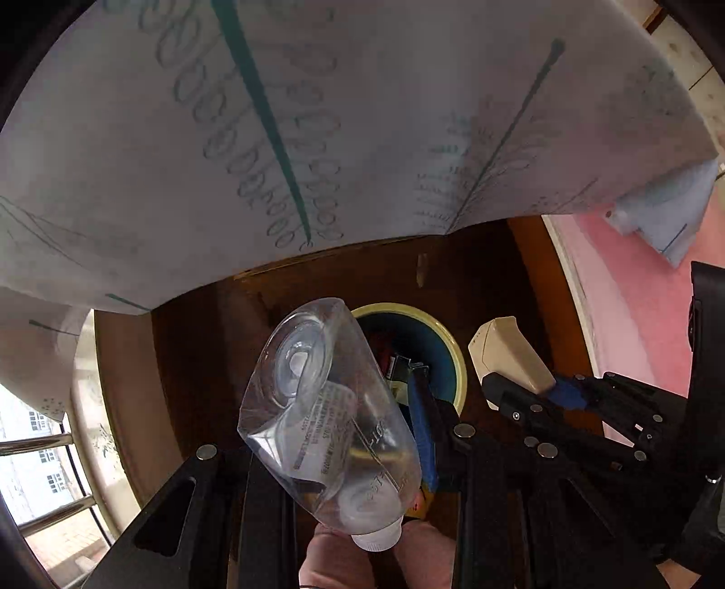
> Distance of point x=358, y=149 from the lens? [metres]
0.071 m
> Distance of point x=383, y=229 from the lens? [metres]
0.130 m
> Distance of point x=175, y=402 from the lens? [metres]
0.508 m
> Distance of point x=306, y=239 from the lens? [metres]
0.119 m
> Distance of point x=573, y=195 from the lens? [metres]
0.123 m
